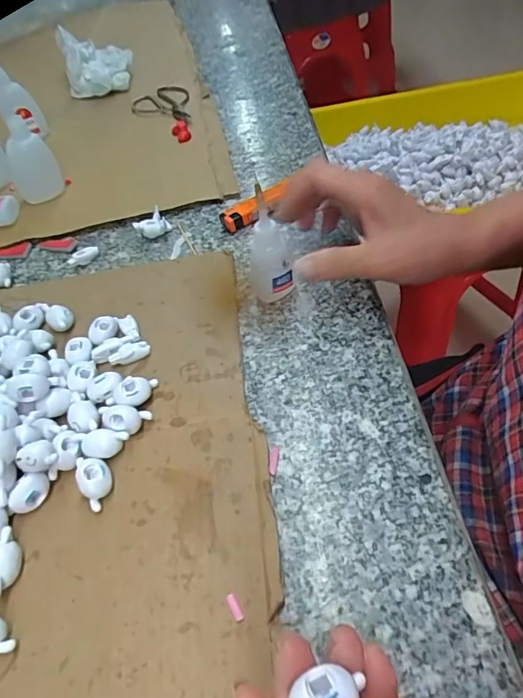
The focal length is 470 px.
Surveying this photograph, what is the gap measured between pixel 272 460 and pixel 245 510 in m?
0.033

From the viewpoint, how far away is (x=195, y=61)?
2.251 feet

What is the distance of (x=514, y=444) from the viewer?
233mm

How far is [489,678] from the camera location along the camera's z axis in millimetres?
203

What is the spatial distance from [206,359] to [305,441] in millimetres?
91

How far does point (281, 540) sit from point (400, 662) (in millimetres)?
76

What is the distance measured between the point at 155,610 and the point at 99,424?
0.113 meters

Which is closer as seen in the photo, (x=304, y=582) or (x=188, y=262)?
(x=304, y=582)

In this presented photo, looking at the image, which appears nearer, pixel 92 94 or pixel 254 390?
pixel 254 390

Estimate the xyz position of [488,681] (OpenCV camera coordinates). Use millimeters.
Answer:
(97, 142, 203)

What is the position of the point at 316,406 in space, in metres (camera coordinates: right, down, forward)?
(0.035, 0.036, 0.300)

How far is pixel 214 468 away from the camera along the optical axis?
0.910ft

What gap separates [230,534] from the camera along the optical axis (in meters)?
0.254

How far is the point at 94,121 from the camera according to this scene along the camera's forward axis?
642 mm

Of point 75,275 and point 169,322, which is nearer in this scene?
point 169,322

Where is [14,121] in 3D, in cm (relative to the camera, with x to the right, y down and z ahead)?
(-22.8, -21.0, 43.7)

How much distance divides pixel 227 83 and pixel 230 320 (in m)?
0.436

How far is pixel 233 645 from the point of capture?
0.222 m

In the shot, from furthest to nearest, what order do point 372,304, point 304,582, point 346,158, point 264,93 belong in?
point 346,158
point 264,93
point 372,304
point 304,582

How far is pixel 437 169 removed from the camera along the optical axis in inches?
30.39

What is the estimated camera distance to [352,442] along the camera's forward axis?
282 mm

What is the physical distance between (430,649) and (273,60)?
0.710 meters

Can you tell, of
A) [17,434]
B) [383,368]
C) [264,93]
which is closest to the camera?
[17,434]
